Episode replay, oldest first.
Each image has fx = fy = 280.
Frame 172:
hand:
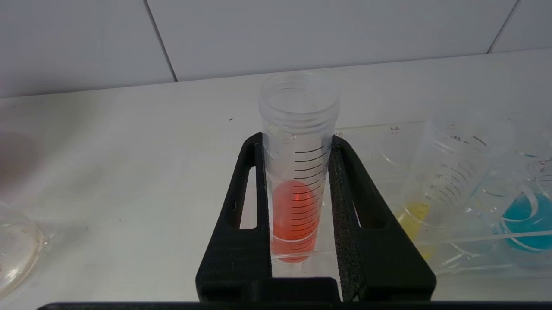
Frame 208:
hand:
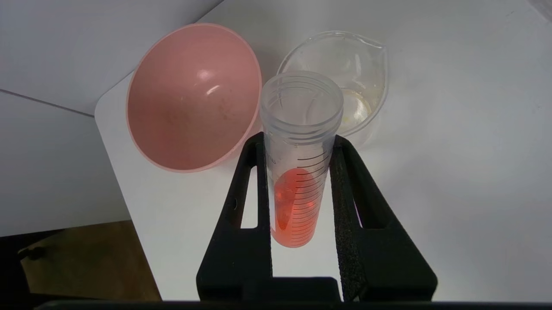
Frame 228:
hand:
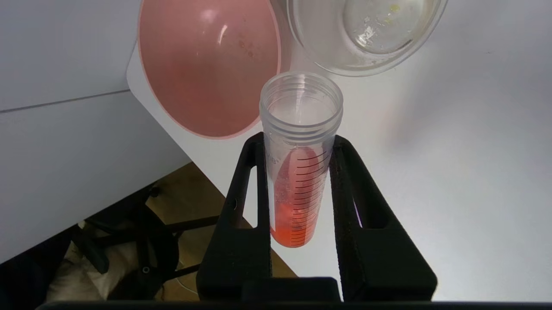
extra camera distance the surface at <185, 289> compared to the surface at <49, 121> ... 168 cm
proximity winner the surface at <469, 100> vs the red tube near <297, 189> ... the red tube near <297, 189>
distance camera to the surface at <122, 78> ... 40 cm
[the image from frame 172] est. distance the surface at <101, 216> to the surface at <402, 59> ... 39 cm
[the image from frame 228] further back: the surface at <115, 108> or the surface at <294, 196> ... the surface at <115, 108>
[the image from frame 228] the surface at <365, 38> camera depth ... 24 cm
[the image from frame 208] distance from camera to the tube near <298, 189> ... 13 cm
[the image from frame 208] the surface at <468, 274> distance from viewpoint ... 25 cm
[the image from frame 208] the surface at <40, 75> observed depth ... 32 cm
